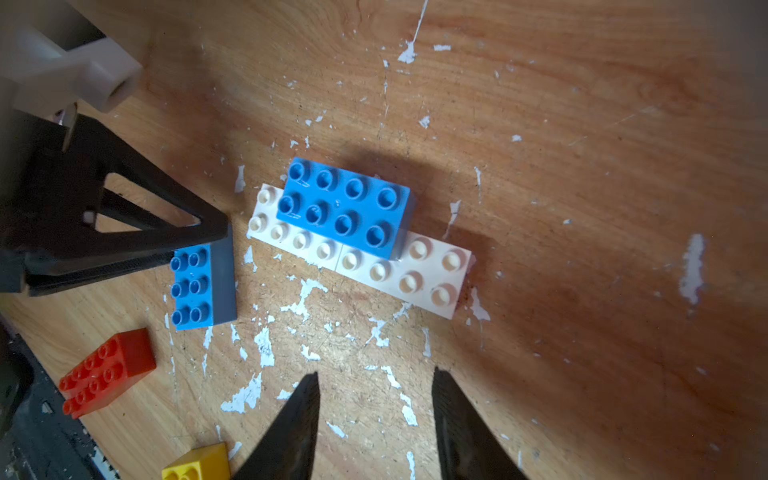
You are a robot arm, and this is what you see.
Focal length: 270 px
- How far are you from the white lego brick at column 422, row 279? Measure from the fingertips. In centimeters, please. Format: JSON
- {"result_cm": 5.5}
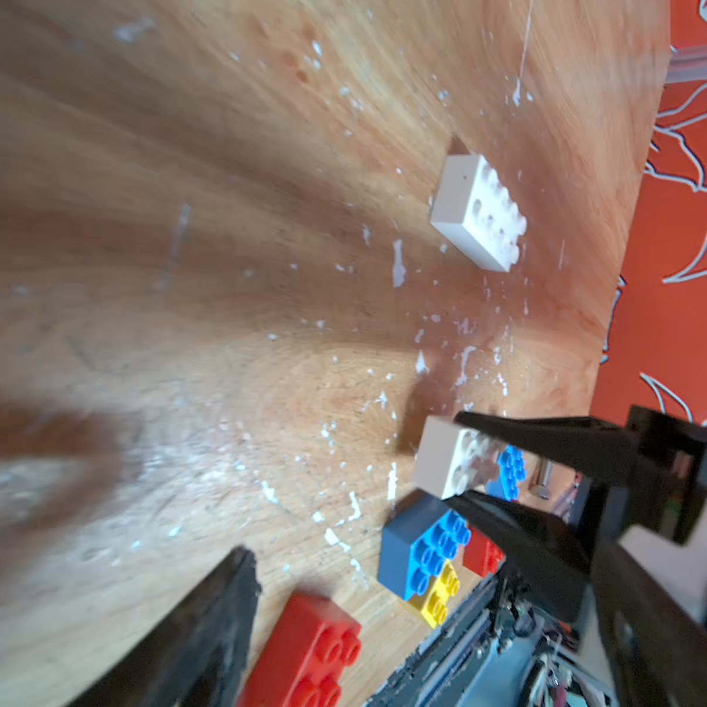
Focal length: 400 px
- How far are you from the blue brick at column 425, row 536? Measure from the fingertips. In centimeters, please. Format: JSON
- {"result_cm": 12.1}
